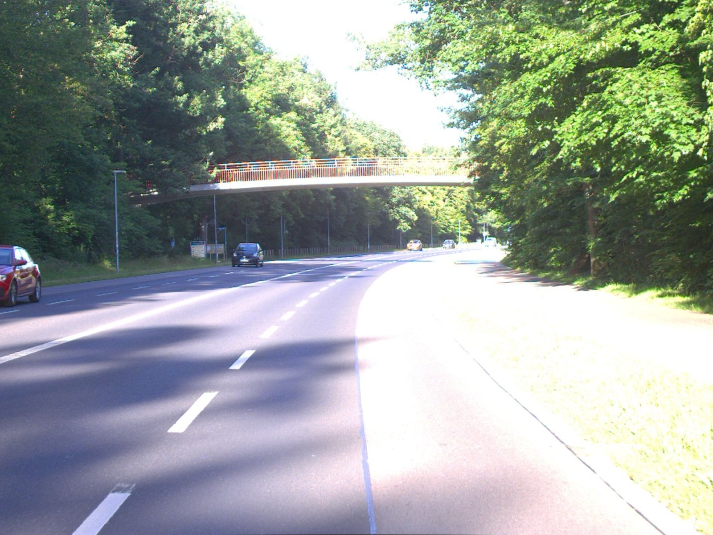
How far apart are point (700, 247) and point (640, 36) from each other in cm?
593

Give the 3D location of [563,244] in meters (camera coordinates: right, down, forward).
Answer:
(8.86, -0.98, 65.23)

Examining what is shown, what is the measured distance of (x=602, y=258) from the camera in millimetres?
57402

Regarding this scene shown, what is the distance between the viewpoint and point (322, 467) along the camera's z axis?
1041 cm

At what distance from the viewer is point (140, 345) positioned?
22.0 m

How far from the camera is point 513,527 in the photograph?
27.2 ft

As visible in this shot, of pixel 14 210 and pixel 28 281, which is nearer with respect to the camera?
pixel 28 281

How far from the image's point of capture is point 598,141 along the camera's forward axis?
110 ft

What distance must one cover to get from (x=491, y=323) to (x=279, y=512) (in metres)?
18.6

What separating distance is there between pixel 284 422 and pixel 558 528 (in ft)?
16.3

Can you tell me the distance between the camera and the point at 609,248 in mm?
46679

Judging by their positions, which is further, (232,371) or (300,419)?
(232,371)

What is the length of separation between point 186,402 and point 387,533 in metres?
6.65

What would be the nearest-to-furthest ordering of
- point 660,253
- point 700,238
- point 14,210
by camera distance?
point 700,238 → point 660,253 → point 14,210

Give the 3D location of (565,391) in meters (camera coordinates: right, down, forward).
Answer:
(2.15, 1.26, 15.72)

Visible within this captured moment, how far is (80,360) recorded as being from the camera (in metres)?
19.0

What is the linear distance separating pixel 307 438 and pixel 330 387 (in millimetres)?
4184

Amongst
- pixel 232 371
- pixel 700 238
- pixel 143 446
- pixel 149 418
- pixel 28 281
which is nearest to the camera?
pixel 143 446

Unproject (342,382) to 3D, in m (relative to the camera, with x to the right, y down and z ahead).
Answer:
(-0.15, 1.24, 16.68)

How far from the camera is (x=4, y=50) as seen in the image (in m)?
55.4

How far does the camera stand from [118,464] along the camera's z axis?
34.6 ft

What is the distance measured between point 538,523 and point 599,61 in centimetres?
2634
